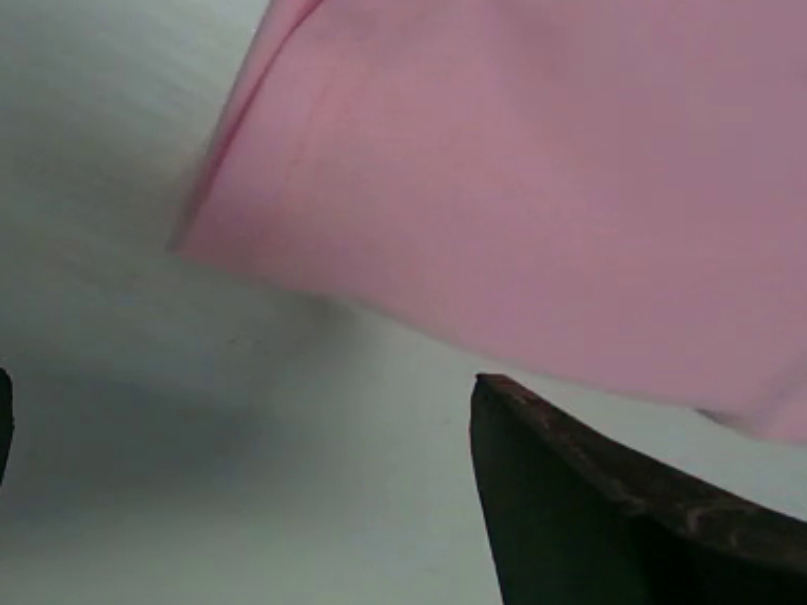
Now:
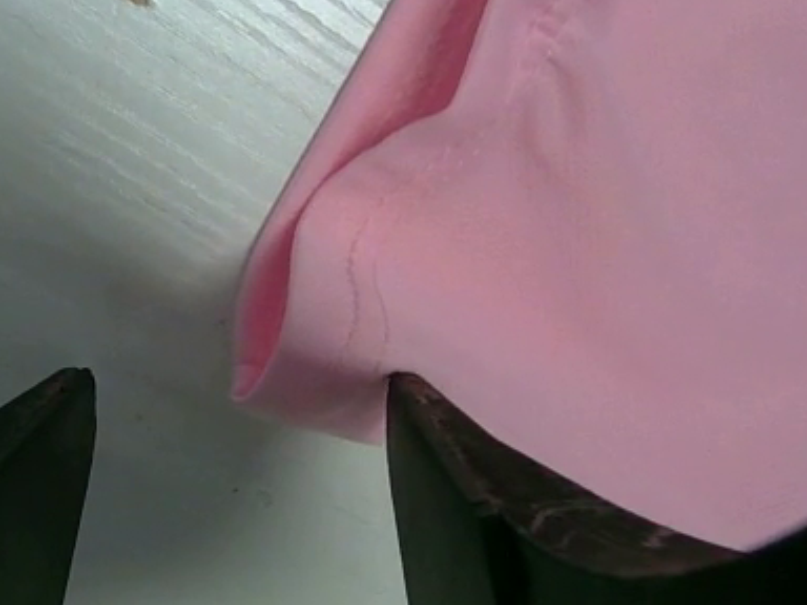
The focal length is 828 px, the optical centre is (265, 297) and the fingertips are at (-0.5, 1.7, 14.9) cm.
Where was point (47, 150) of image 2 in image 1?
[18, 18]
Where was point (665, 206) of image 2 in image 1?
[638, 37]
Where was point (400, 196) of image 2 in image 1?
[367, 42]
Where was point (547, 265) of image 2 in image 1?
[520, 104]
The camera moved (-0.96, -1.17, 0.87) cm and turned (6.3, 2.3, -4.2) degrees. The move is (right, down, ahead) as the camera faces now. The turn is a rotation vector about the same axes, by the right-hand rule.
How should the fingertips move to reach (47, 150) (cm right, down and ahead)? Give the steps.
Same point in image 1: (18, 18)
Lens distortion: small
Without the rotation = (18, 18) rotated by (-6.3, -2.3, 4.2) degrees = (7, 95)
Parallax in y = 95 - 150 = -55 px
Pixels from centre = 95 - 297 = -202 px
Depth = (focal length × move down - pixels from centre × move ahead) / parallax = (828 × (-1.17) - (-202) × 0.87) / (-55) = (-968.76 - (-175.74)) / (-55) = -793.02 / (-55) = 14.4 cm
Right of the camera = (x - centre x) × depth / focal length = (47 - 265) × 14.4 / 828 = -3.8 cm
Down from the camera = (y - centre y) × depth / focal length = (150 - 297) × 14.4 / 828 = -2.6 cm
Offset = (right, down, depth) - fingertips = (-3.8, -2.6, 14.4) - (-0.5, 1.7, 14.9) = (-3.3, -4.3, -0.5) cm
Between the fingers? no
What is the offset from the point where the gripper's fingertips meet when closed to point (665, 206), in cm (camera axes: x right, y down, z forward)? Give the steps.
Same point in image 1: (638, 37)
Lens distortion: small
Without the rotation = (638, 37) rotated by (-6.3, -2.3, 4.2) degrees = (604, 163)
Parallax in x = 604 - 665 = -61 px
Pixels from centre = 604 - 265 = 339 px
Depth = (focal length × move right - pixels from centre × move ahead) / parallax = (828 × (-0.96) - 339 × 0.87) / (-61) = (-794.88 - 294.93) / (-61) = -1089.81 / (-61) = 17.9 cm
Right of the camera = (x - centre x) × depth / focal length = (665 - 265) × 17.9 / 828 = 8.6 cm
Down from the camera = (y - centre y) × depth / focal length = (206 - 297) × 17.9 / 828 = -2.0 cm
Offset = (right, down, depth) - fingertips = (8.6, -2.0, 17.9) - (-0.5, 1.7, 14.9) = (9.1, -3.7, 3.0) cm
Between the fingers? no
